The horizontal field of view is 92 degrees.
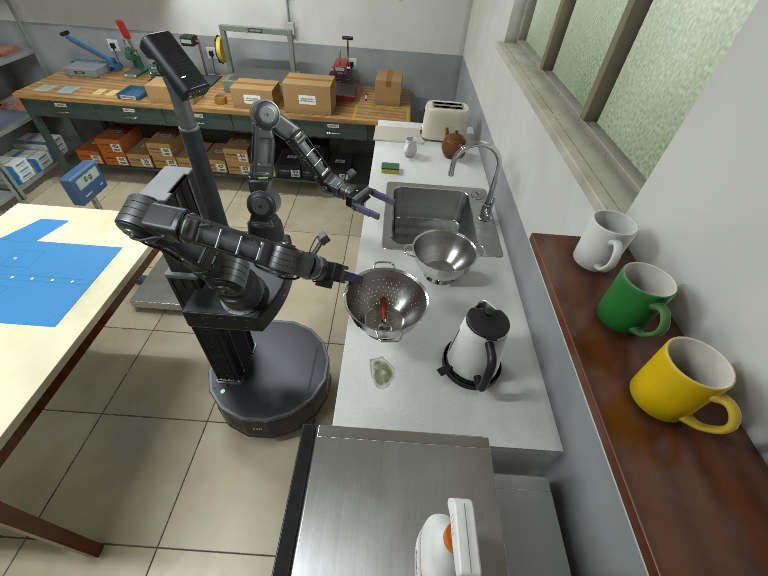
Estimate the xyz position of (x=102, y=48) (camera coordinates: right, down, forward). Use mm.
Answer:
(-2368, -2015, 3128)

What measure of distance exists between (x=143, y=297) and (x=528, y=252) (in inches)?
90.31

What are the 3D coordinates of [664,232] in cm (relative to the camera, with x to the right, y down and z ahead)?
(52.1, -10.3, 69.1)

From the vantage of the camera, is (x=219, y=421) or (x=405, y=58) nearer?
(x=219, y=421)

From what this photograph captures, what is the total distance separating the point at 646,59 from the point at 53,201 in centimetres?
410.2

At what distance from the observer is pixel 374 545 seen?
62.7 centimetres

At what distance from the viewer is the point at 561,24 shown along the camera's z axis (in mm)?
1377

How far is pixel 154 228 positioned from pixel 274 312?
56.3cm

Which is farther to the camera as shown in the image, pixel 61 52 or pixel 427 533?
pixel 61 52

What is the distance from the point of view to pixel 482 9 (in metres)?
2.421

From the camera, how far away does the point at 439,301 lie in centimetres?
134.4

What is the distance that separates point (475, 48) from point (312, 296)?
2.037m

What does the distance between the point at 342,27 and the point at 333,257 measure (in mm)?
1828

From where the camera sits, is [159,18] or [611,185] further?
[159,18]

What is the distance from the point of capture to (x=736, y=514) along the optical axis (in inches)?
17.17

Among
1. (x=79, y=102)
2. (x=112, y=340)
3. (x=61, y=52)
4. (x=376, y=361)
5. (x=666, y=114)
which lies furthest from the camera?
(x=61, y=52)

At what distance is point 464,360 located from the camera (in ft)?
3.453

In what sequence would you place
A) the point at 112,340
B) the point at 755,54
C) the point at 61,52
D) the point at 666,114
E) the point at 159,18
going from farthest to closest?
the point at 61,52 > the point at 159,18 > the point at 112,340 > the point at 666,114 > the point at 755,54

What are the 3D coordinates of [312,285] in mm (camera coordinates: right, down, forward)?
(-505, -18, 2626)

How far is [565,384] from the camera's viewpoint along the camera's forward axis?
100.9 centimetres

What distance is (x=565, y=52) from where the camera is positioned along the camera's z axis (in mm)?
1386

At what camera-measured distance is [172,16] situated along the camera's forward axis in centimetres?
294.2

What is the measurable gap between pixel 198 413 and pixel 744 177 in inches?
86.55
